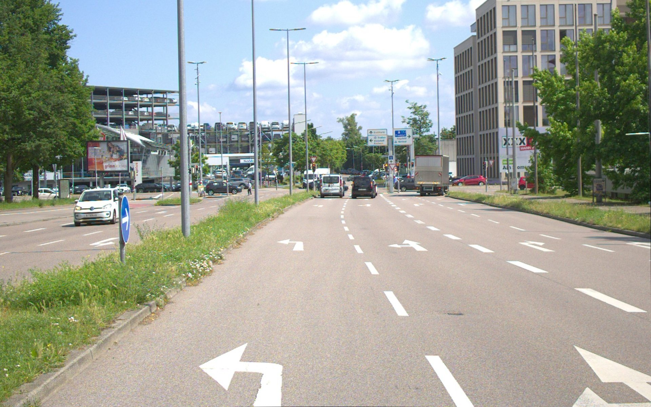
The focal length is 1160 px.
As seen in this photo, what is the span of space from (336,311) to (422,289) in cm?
314

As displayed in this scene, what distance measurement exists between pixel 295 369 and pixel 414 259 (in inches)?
558

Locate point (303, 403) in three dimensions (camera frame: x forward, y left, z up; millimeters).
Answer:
(8172, 142, -1426)

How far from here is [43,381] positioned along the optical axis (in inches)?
324

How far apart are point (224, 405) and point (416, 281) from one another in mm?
10431

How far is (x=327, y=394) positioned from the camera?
8.58m

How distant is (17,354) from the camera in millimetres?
9139

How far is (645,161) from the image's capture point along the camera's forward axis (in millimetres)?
55788

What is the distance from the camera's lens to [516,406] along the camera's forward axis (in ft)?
27.1

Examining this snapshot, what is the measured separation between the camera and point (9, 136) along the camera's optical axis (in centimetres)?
7485

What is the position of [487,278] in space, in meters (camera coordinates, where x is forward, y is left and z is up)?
(19.01, -2.68, -1.29)

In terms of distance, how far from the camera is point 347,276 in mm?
19253

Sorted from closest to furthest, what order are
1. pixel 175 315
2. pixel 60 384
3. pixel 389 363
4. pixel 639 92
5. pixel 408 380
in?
pixel 60 384
pixel 408 380
pixel 389 363
pixel 175 315
pixel 639 92

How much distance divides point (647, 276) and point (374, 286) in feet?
17.1

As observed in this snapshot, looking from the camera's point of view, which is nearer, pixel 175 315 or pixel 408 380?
pixel 408 380

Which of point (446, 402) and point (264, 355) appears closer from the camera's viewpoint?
point (446, 402)

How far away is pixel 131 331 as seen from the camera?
438 inches

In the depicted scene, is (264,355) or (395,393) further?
(264,355)

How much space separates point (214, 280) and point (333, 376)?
9.24m

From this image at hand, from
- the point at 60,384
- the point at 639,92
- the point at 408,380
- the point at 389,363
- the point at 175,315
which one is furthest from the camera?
the point at 639,92

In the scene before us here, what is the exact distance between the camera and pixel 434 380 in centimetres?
916

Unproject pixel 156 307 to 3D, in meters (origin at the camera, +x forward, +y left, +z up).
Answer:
(13.13, 1.89, -1.22)

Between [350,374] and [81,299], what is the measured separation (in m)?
4.09
